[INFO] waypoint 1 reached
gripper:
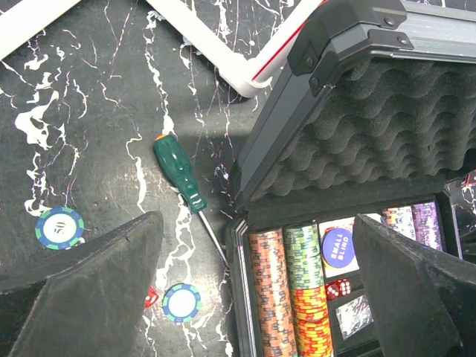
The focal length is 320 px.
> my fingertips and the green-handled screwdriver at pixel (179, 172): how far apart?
Around 20.1 cm, I'd say.
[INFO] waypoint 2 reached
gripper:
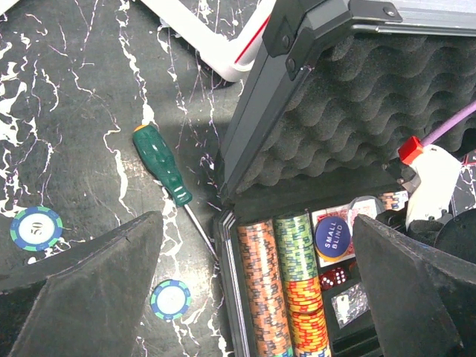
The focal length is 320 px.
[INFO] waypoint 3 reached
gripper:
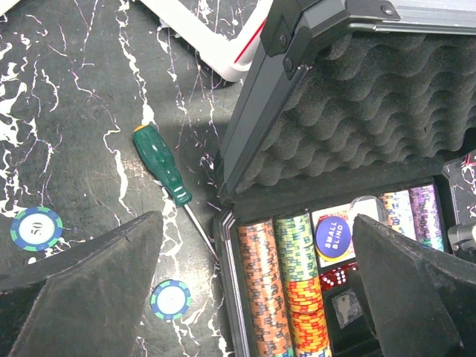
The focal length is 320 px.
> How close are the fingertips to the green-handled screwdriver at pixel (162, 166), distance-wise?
19.2 cm from the fingertips.
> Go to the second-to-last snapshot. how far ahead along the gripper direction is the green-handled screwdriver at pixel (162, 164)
13.1 cm more.
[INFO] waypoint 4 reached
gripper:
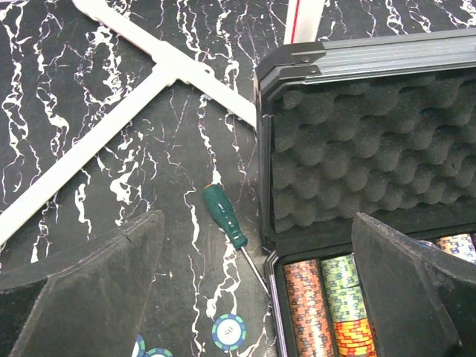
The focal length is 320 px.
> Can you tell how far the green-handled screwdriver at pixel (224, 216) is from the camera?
Depth: 39.8 cm.
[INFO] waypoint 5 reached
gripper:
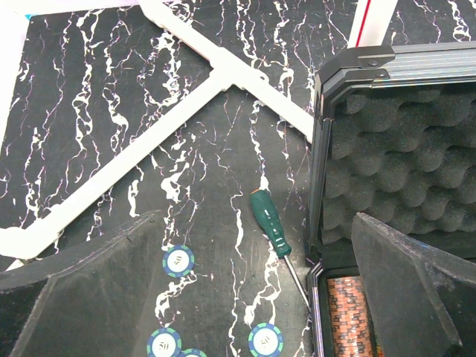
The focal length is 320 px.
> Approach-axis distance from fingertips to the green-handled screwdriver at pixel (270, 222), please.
13.1 cm along the approach axis.
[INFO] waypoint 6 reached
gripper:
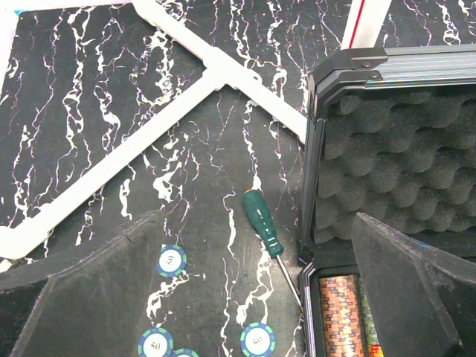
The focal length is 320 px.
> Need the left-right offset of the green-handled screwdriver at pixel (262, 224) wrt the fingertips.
About 0.4 cm right, I think.
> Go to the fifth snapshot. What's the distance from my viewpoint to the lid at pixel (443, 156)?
25.6 cm or so.
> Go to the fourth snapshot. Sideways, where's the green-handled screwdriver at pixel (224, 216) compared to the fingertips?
Close to 4.3 cm left.
